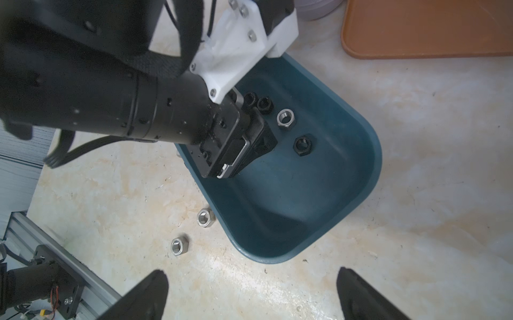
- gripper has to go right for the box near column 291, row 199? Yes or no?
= yes
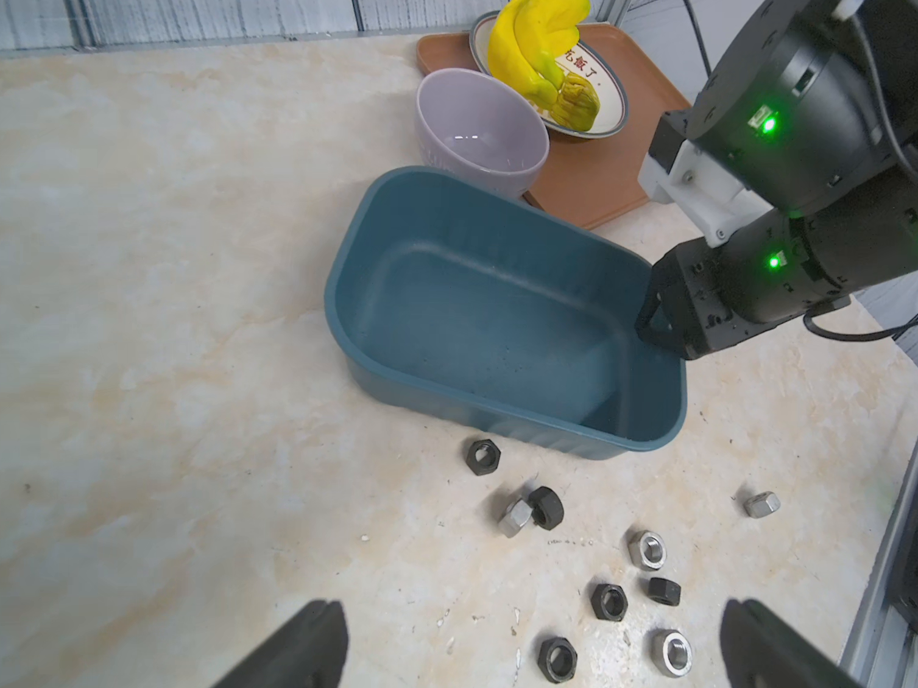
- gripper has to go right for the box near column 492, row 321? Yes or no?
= no
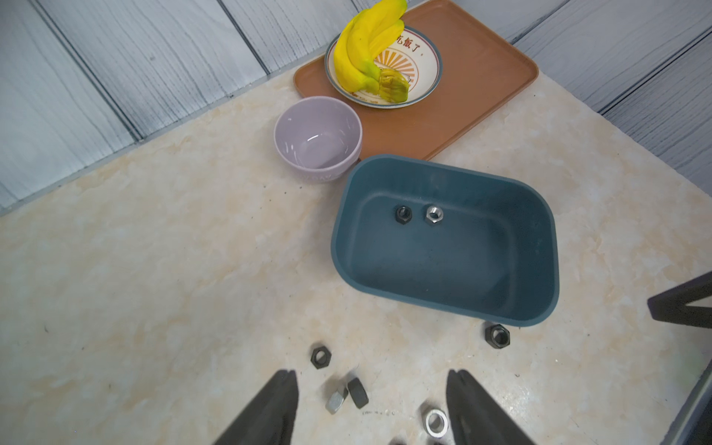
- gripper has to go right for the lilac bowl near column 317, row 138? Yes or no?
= no
